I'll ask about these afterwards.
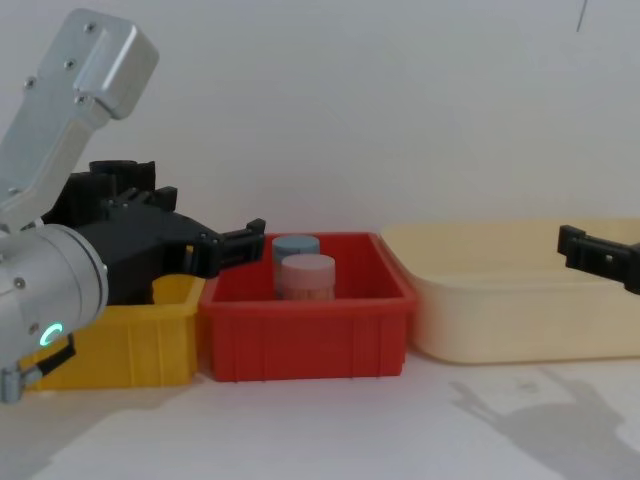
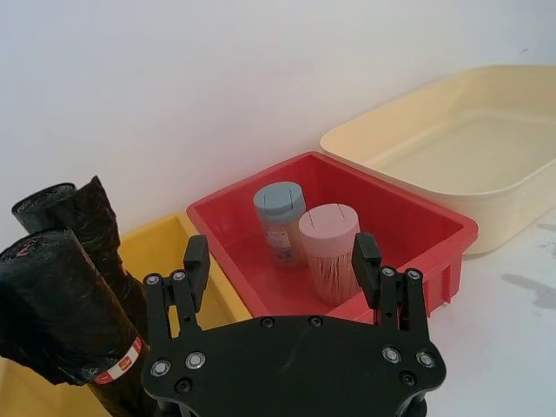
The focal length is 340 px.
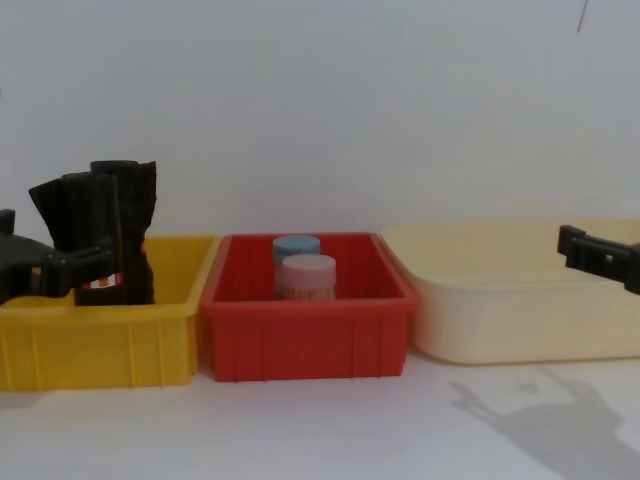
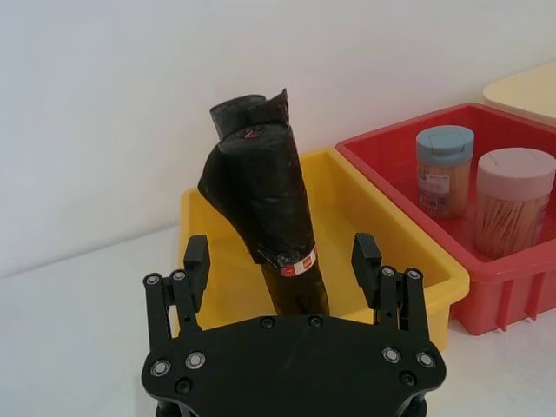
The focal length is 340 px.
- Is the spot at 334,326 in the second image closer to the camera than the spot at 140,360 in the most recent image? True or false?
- True.
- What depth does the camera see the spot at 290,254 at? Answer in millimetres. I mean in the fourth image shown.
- Roughly 220 mm.
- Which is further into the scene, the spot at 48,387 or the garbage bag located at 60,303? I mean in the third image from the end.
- The spot at 48,387.
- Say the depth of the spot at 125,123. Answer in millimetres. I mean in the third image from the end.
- Roughly 378 mm.
